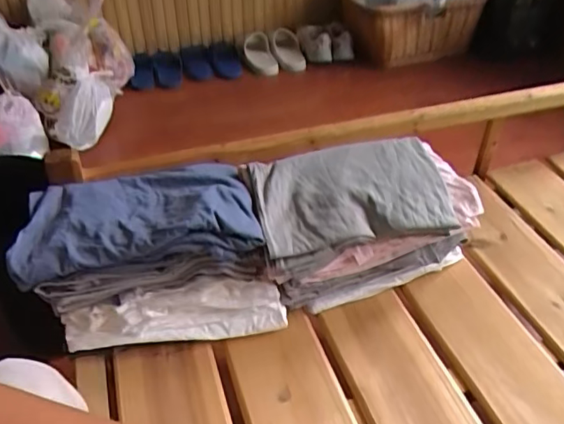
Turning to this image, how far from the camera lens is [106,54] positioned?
1.688m

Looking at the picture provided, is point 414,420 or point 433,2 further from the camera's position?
point 433,2

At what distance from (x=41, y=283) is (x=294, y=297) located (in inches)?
11.65

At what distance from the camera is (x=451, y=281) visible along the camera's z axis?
29.61 inches

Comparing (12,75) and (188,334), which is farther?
(12,75)

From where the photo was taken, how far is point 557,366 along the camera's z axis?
2.195 feet

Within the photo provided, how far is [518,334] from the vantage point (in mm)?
699

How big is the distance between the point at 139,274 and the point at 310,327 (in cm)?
22.3

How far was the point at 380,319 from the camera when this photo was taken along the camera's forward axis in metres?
0.696

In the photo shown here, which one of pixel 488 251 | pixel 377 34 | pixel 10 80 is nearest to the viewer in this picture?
pixel 488 251

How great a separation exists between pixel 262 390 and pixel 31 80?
56.66 inches

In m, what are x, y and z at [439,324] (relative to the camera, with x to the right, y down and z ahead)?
(0.199, 0.142, 0.686)

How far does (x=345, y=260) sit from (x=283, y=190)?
0.392 feet

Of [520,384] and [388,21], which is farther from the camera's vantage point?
[388,21]

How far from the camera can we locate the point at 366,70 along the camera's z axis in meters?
2.023

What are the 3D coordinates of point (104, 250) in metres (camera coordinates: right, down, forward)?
(-0.193, 0.042, 0.590)

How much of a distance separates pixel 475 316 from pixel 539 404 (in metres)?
0.129

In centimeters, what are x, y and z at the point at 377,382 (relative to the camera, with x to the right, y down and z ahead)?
(10.9, 19.4, 61.9)

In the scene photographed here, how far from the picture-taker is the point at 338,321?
70.1 cm

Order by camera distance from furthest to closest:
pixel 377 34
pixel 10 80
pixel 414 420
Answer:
pixel 377 34, pixel 10 80, pixel 414 420

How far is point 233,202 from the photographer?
2.152 feet

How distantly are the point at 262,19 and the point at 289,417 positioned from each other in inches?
73.93

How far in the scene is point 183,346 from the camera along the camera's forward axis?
0.656 metres
